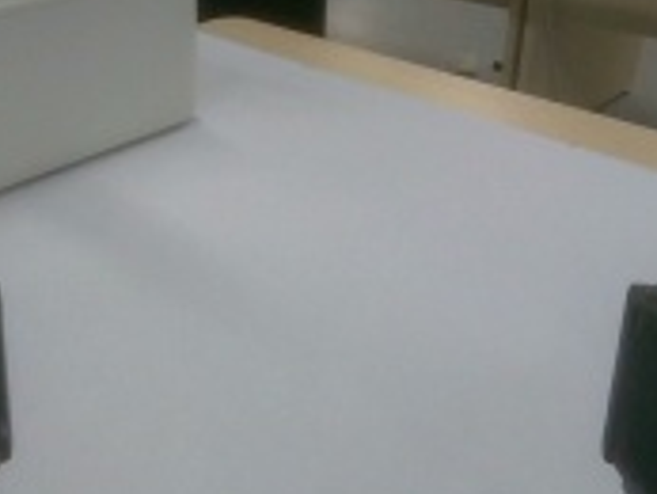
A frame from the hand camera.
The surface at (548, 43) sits 191 centimetres from the camera.
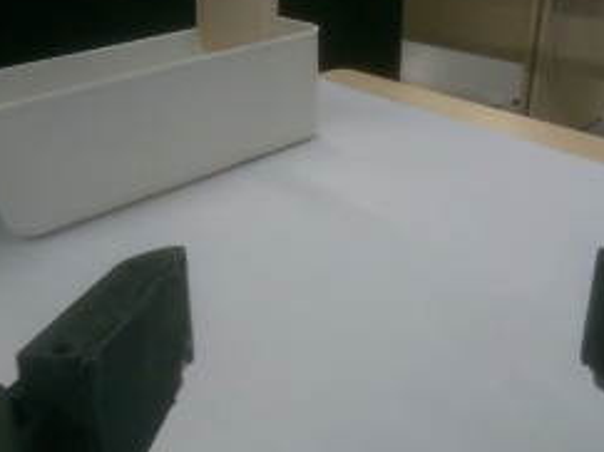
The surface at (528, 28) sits 167 centimetres from the camera.
